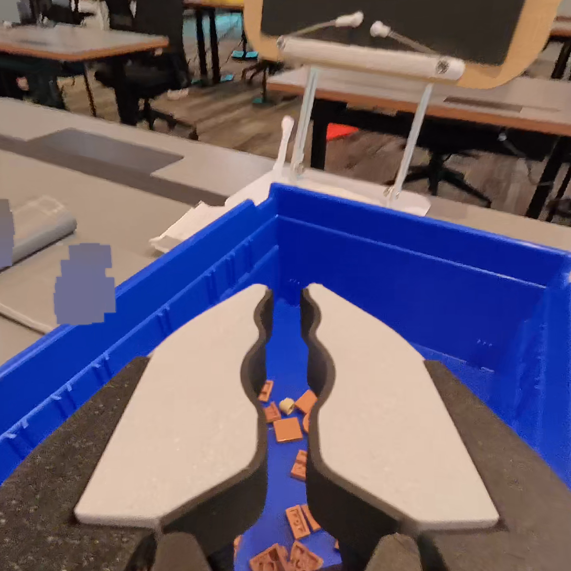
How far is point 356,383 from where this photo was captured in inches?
3.43

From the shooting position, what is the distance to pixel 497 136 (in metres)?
1.530

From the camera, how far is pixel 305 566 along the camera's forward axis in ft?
0.640

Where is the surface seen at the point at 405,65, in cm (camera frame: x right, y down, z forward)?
(11.9, -21.7, 44.3)

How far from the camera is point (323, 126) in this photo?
2125 mm

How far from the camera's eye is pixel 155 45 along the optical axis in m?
2.620

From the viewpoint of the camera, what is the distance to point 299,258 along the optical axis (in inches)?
13.77

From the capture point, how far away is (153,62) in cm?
294.4

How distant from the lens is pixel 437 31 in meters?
0.434

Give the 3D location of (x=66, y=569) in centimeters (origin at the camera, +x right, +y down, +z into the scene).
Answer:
(-2.9, 3.8, 5.4)

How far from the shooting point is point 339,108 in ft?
5.872

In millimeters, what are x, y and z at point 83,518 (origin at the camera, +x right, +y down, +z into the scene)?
(-30, 35, 60)

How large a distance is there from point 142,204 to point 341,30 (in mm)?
299
